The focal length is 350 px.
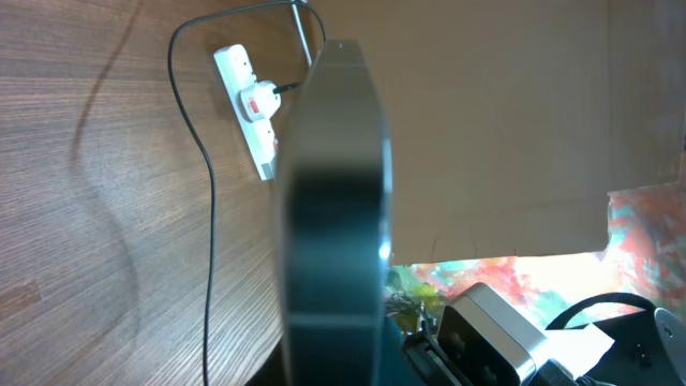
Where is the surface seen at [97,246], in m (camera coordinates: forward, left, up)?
(0.293, 0.210, -0.044)

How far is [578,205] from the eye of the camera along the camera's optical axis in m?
0.85

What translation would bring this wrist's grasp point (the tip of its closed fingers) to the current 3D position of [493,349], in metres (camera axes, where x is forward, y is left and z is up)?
(0.052, -0.065, -0.032)

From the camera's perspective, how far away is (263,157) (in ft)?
1.77

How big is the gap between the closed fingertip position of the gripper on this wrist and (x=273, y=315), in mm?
497

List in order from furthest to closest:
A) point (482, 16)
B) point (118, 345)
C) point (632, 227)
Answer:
point (632, 227) → point (482, 16) → point (118, 345)

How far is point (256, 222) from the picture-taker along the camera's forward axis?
0.53 meters

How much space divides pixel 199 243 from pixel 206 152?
11.1cm

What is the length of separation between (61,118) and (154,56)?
135 mm

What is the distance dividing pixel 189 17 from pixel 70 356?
1.270ft

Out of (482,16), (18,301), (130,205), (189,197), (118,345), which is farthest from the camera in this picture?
(482,16)

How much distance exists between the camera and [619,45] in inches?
29.06

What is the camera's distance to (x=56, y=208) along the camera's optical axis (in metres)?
0.27

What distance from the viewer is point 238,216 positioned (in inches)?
19.30

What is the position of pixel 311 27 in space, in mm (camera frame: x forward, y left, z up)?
(809, 75, 390)

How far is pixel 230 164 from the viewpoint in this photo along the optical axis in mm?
486

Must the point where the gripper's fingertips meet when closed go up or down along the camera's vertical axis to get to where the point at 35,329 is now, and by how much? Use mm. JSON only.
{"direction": "down", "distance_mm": 62}

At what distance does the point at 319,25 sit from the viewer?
2.665ft

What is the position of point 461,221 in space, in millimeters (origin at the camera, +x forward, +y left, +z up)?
(914, -310, -71)

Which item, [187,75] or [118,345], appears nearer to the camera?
[118,345]

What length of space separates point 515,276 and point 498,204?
1.65 meters

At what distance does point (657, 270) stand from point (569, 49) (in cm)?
213.8

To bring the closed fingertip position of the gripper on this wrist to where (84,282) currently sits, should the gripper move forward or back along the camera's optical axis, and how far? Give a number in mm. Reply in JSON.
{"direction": "forward", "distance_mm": 184}

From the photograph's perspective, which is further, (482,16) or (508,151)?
(508,151)

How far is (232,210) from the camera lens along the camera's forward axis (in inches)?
18.81

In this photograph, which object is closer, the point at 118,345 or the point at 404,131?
the point at 118,345

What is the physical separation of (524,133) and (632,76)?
242mm
